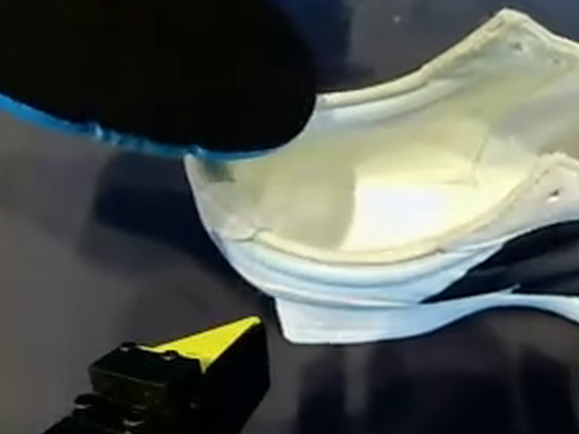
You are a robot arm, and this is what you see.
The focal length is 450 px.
Work out how far the spot at pixel (x=401, y=418) is from the camera's viewpoint. (Unit: centimetres) It's roughly 18.9 cm from the lens.
Given the spot at pixel (x=208, y=267) and the spot at pixel (x=238, y=91), return the one closer to the camera. Looks like the spot at pixel (x=238, y=91).
What's the range from the camera to the spot at pixel (x=460, y=210), in centimetres? Estimated at 18.8 cm.
How far is the spot at pixel (x=336, y=147) beyond the spot at pixel (x=145, y=47) as seen from the camera, in centimetres? 7.9 cm behind.
Quick one: depth of the spot at pixel (x=577, y=235), in centimetres? It's roughly 13.0 cm from the lens.
Roughly how far is the spot at pixel (x=401, y=418) from the spot at pixel (x=238, y=91) in the actual scene, in centimetres? Approximately 16.0 cm.
I'm wondering how far the spot at pixel (x=208, y=267) is from the spot at pixel (x=460, y=210). (Unit: centimetres) approx 14.3 cm
